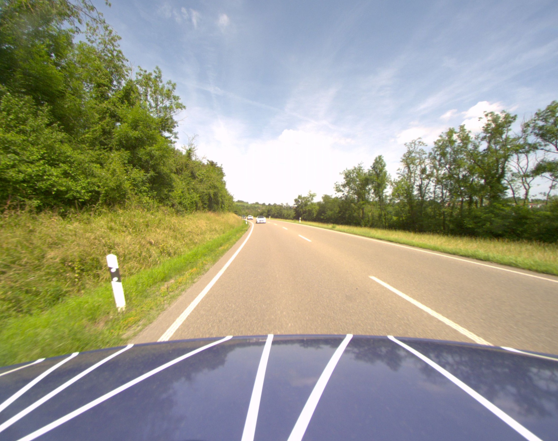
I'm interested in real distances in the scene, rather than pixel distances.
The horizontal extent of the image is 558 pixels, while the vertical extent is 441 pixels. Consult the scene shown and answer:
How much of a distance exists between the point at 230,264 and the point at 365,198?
50945 mm

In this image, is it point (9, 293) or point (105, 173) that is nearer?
point (9, 293)

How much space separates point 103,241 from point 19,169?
2840mm

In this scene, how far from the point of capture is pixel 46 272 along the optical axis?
4.81 m

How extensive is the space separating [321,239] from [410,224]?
34.6 metres

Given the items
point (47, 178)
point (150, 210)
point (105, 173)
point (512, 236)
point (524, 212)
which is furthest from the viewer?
point (512, 236)

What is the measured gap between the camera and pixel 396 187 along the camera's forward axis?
38.6 m

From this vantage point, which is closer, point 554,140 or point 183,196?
point 183,196

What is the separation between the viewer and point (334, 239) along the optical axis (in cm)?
1511

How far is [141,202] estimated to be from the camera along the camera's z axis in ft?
40.2

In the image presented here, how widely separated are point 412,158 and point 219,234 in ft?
122

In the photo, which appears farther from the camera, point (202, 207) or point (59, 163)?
point (202, 207)

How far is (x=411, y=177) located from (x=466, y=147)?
39.7 feet

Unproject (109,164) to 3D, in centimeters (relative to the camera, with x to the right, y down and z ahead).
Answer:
(-750, -246, 1001)

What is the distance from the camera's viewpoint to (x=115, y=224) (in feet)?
30.5

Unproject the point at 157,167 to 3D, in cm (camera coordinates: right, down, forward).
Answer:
(-874, -384, 1647)

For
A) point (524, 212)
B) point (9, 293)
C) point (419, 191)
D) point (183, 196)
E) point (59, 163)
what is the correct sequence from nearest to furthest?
point (9, 293), point (59, 163), point (183, 196), point (524, 212), point (419, 191)

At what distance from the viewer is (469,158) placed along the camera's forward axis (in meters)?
36.4

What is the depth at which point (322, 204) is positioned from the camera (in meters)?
76.3

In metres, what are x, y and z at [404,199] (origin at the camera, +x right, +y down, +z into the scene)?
(21.53, -3.57, 41.07)

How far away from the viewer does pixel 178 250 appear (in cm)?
1036

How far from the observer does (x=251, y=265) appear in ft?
26.1

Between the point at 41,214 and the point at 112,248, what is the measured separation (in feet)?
7.88
